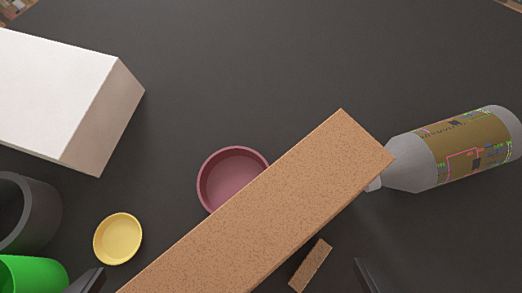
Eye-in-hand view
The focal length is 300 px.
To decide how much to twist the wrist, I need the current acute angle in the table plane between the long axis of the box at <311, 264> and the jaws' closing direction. 49 degrees
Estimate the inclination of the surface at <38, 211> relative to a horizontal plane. 90 degrees
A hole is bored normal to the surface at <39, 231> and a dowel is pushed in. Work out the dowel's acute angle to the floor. 0 degrees
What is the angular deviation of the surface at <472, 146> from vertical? 72 degrees
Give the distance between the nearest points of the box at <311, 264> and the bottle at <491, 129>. 7 cm
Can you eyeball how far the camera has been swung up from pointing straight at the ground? 21 degrees
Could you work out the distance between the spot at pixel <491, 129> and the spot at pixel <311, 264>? 22 cm
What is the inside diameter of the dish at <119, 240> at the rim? 5 cm
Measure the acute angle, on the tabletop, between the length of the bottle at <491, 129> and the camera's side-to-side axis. 18 degrees
